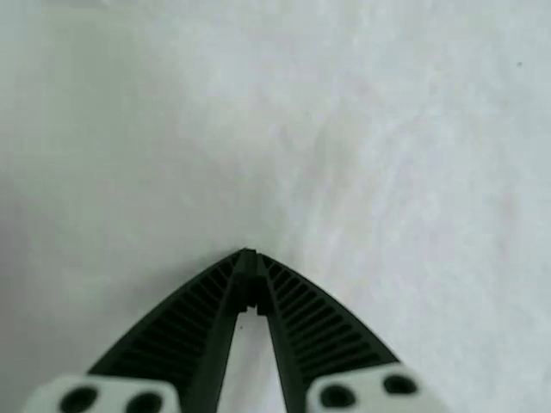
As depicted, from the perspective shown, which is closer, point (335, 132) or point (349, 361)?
point (349, 361)

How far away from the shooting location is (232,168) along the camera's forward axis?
0.442 ft

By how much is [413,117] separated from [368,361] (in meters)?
0.095

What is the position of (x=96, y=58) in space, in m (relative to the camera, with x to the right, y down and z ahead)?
(-0.060, -0.050, 0.132)

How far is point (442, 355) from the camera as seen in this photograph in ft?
0.475

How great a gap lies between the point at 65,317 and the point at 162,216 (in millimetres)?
50

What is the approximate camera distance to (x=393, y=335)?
0.470 ft

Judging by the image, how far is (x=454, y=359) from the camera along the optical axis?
0.145 metres

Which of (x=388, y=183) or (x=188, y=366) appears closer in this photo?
(x=188, y=366)

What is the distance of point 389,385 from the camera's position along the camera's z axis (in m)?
0.076

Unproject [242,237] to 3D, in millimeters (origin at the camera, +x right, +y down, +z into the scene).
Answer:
(-12, 11, 136)

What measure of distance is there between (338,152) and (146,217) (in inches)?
2.81

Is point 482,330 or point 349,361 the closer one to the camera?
point 349,361

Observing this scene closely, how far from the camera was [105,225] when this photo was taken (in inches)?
5.43

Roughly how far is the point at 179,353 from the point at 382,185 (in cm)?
9.1

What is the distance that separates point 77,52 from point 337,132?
9.2 centimetres

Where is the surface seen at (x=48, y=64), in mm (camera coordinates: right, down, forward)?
(-75, -47, 130)

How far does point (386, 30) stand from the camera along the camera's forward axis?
139mm

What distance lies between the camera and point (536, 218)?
0.471 ft

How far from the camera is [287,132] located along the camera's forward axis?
0.444 feet

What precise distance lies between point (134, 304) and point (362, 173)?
0.309 feet
